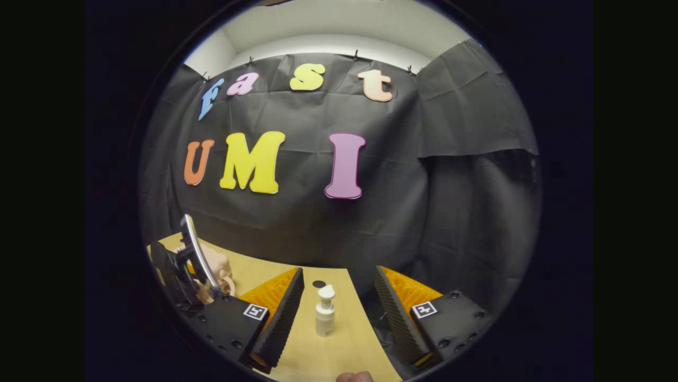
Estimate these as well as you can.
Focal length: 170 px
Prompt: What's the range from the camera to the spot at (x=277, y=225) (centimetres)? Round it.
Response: Its depth is about 75 cm.

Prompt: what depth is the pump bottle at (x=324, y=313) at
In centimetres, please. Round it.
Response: That's 34 cm.

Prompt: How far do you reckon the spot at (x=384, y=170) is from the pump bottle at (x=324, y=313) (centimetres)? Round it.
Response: approx 67 cm

